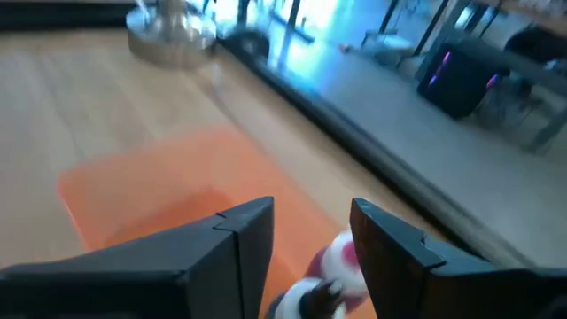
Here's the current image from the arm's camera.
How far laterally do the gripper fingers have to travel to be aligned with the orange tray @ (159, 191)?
left by 0.127 metres

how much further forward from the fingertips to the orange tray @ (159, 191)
0.136 metres

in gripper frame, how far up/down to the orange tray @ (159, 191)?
down by 0.061 metres

